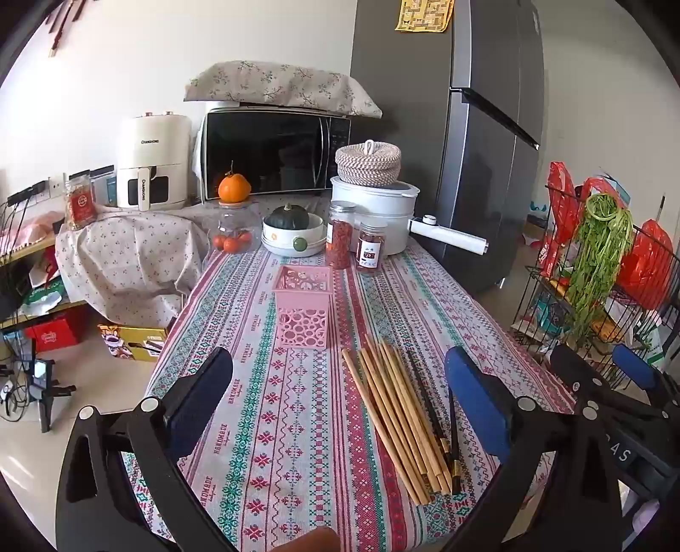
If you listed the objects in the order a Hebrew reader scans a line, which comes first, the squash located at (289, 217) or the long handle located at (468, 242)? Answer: the long handle
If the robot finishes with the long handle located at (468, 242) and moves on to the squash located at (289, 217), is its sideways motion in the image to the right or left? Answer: left
